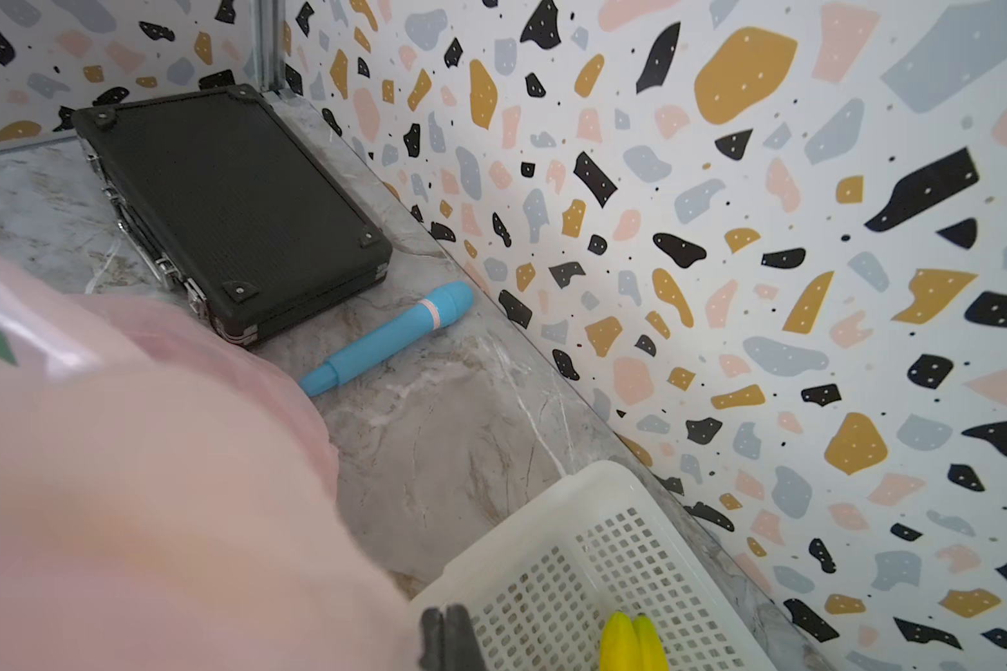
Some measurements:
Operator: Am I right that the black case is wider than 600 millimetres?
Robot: No.
